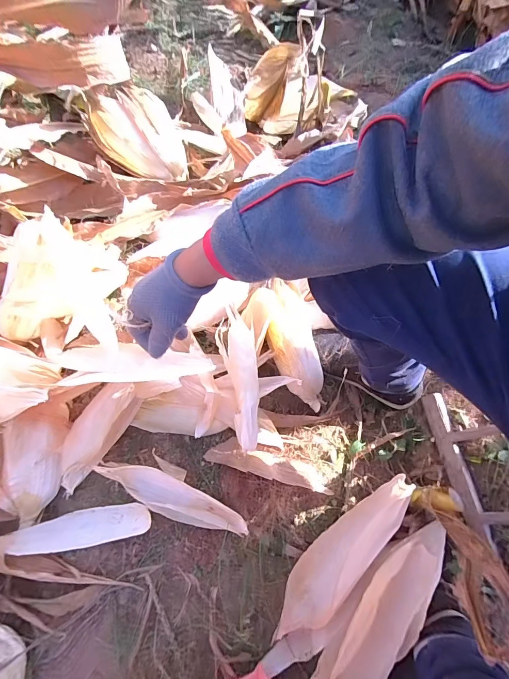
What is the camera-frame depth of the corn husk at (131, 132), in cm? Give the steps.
Opposite edges: (121, 85), (169, 182)
Physical size across the line of sight: about 23.9 cm
Size in the image = sqrt((169 - 121)^2 + (182 - 85)^2) = 108 px
Focal length: about 340 px
Distance = focal length * physical size / size in the image = 340 * 23.9 / 108 = 75.2 cm
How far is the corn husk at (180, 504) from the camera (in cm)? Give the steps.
Opposite edges: (101, 464), (245, 536)
Physical size across the line of sight: about 24.5 cm
Size in the image = sqrt((245 - 101)^2 + (536 - 464)^2) = 161 px
Distance = focal length * physical size / size in the image = 340 * 24.5 / 161 = 51.7 cm
